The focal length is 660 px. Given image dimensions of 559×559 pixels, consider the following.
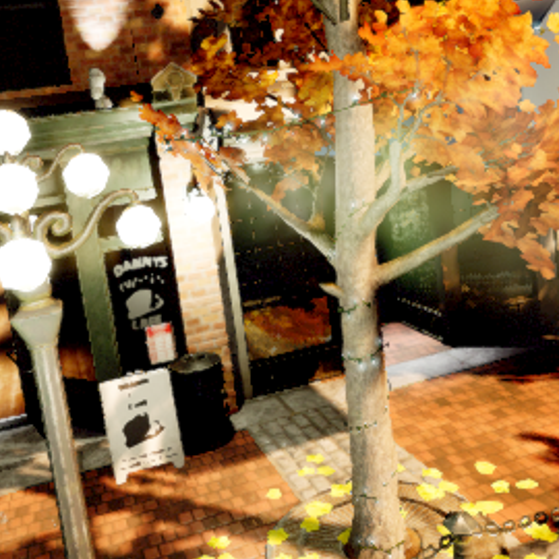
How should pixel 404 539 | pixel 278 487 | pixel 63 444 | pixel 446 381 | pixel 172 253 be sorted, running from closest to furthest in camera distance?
pixel 63 444 → pixel 404 539 → pixel 278 487 → pixel 172 253 → pixel 446 381

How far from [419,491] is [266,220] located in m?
3.69

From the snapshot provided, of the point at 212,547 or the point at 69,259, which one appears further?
the point at 69,259

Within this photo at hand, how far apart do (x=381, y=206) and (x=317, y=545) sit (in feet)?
9.72

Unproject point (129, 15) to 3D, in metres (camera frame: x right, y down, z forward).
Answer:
(-1.72, -3.02, 7.13)

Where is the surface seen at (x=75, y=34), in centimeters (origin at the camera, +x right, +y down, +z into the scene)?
(-230, -276, 701)

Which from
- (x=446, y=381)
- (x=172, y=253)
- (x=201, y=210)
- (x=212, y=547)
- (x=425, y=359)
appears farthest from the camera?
(x=425, y=359)

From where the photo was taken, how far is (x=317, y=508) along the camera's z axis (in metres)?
6.22

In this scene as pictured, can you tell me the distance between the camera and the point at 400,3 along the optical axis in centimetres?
305

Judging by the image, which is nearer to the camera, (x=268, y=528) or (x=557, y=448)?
(x=268, y=528)

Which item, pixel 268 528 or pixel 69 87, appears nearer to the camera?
pixel 268 528

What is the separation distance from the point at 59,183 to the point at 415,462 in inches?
189

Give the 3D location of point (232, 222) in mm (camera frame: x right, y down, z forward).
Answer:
(-612, -754, 8307)

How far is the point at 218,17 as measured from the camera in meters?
4.43

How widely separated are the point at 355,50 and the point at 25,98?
408 cm

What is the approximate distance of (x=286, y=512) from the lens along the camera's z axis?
6299 millimetres

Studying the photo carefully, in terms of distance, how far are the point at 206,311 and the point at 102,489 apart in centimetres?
224

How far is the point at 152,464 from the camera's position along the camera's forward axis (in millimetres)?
7145

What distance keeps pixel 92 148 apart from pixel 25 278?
4.79 m

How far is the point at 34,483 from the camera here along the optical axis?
7256 mm

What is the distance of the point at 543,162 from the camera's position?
3308mm

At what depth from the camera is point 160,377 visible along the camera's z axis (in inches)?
282

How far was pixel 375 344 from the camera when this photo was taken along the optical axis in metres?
5.11
